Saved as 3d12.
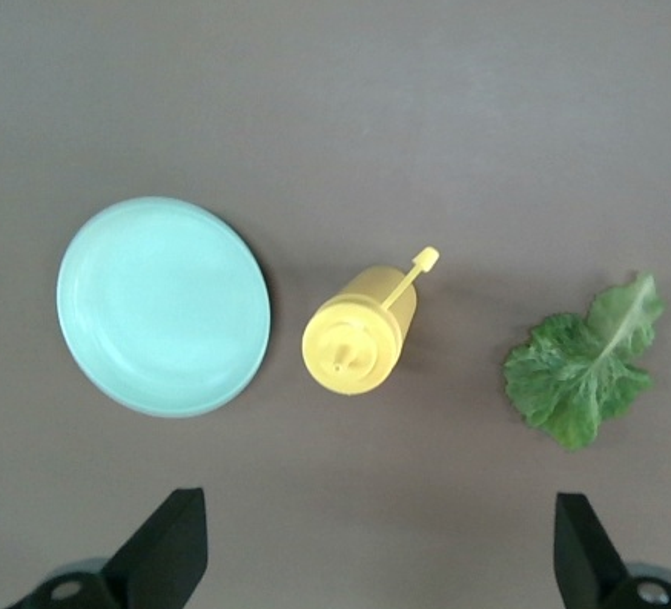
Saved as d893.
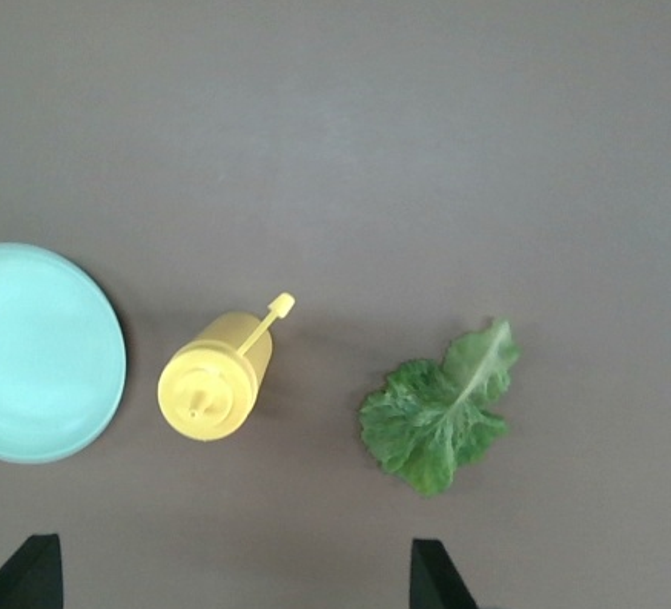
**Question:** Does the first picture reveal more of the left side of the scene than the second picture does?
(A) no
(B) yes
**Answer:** (B) yes

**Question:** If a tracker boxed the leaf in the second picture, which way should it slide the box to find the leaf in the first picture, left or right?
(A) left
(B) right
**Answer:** (B) right

